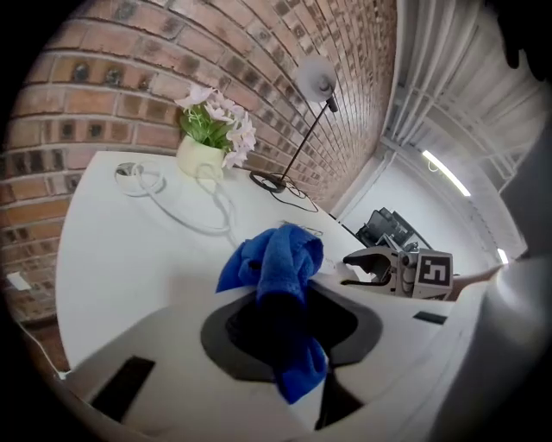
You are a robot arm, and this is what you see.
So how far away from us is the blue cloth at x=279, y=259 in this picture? approx. 9.2 centimeters
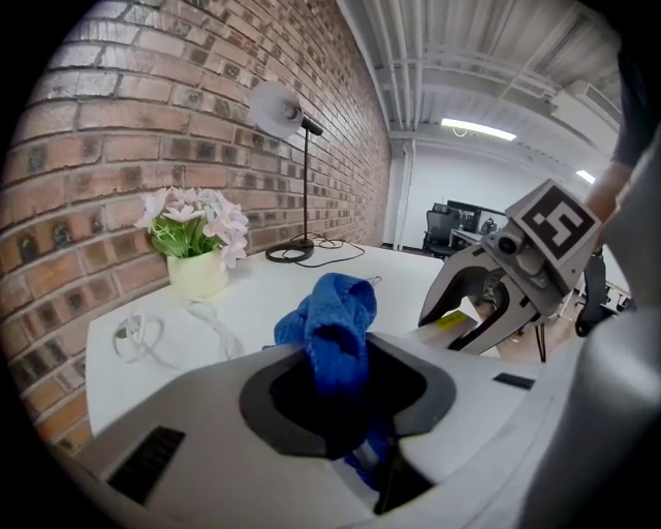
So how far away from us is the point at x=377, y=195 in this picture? approx. 220.2 centimeters
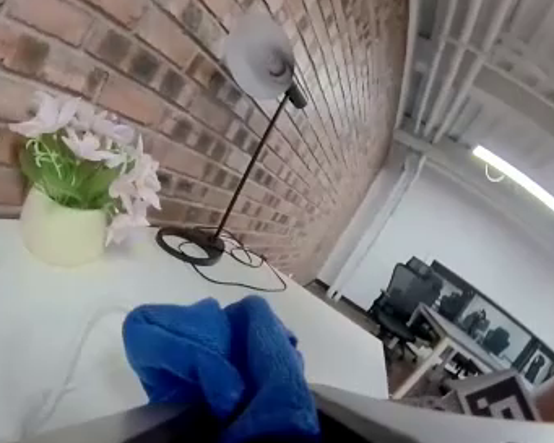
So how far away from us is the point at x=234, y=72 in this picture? approx. 44.3 centimeters
